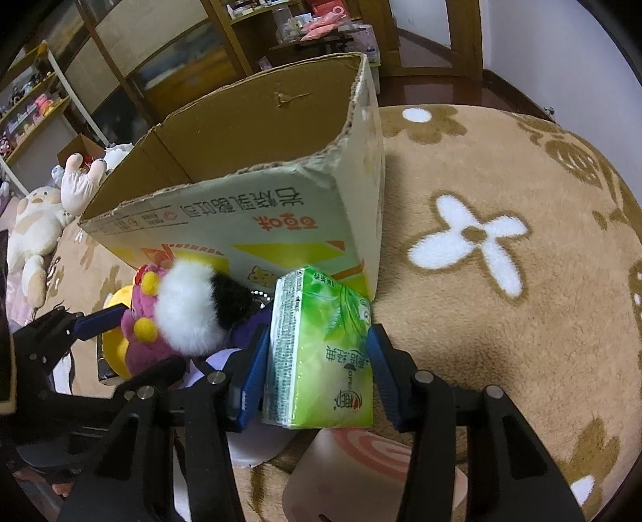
[request] Say the depth of the open cardboard box located at column 249, row 121. Answer in a sentence.
[reply] The distance from the camera to the open cardboard box located at column 249, row 121 is 193 millimetres.
[request] So how far is the surface at column 438, row 210 from the surface at column 285, row 333? Answer in a sentence.
[reply] distance from the surface at column 438, row 210 to the surface at column 285, row 333 is roughly 141 millimetres
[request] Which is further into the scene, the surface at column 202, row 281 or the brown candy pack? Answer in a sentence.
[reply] No brown candy pack in view, so I can't say.
[request] Find the depth of the green tissue pack. Answer in a sentence.
[reply] In camera coordinates, the green tissue pack has a depth of 96 millimetres.
[request] Need depth of the surface at column 173, row 225 from the camera. Answer in a sentence.
[reply] The distance between the lens and the surface at column 173, row 225 is 106 millimetres.
